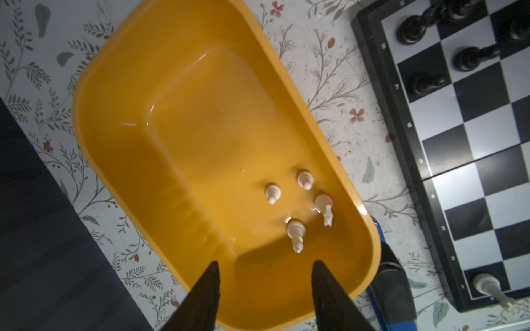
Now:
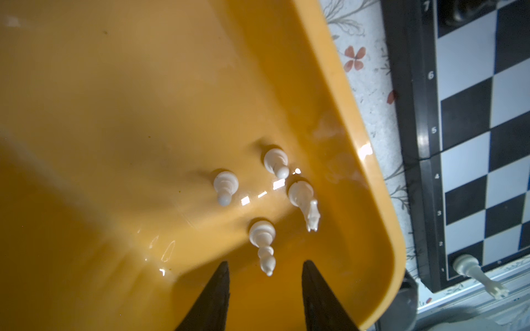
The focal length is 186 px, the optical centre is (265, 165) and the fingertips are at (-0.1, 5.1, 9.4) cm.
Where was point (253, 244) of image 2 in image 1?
[289, 236]
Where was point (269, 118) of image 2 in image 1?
[301, 152]
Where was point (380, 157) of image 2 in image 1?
[386, 180]
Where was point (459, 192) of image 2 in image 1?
[459, 211]
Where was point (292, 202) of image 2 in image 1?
[317, 209]
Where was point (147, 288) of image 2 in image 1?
[222, 257]
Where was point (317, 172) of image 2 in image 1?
[333, 188]
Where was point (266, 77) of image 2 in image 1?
[299, 129]
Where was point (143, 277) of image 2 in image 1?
[220, 250]
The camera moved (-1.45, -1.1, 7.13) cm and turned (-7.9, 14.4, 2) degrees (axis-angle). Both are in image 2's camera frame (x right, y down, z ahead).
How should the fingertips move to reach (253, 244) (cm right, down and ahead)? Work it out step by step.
Match in image 1: (289, 236)
Lens distortion: small
Corrected for the turn = (289, 236) rotated by (7.9, -14.4, -2) degrees = (244, 208)
Parallax in y = 208 - 244 = -36 px
Pixels from centre = 208 - 165 = 43 px
Depth = (focal length × move down - pixels from centre × move ahead) / parallax = (186 × (-1.1) - 43 × 7.13) / (-36) = (-204.6 - 306.59) / (-36) = -511.19 / (-36) = 14.2 cm
Right of the camera ≈ -0.9 cm
Down from the camera ≈ 5.7 cm
From the fingertips = (right, down, depth) - fingertips = (-0.9, 5.7, 14.2) - (-0.1, 5.1, 9.4) = (-0.8, 0.6, 4.8) cm
Would closing now pinch that exact spot? no
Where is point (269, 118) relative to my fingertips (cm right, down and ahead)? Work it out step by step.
Match in image 1: (301, 152)
Lens distortion: small
Corrected for the turn = (301, 152) rotated by (7.9, -14.4, -2) degrees = (253, 126)
Parallax in x = 253 - 269 = -16 px
Pixels from centre = 253 - 265 = -12 px
Depth = (focal length × move right - pixels from centre × move ahead) / parallax = (186 × (-1.45) - (-12) × 7.13) / (-16) = (-269.7 - (-85.56)) / (-16) = -184.14 / (-16) = 11.5 cm
Right of the camera ≈ 0.3 cm
Down from the camera ≈ -2.7 cm
From the fingertips = (right, down, depth) - fingertips = (0.3, -2.7, 11.5) - (-0.1, 5.1, 9.4) = (0.4, -7.8, 2.1) cm
Would closing now pinch that exact spot? no
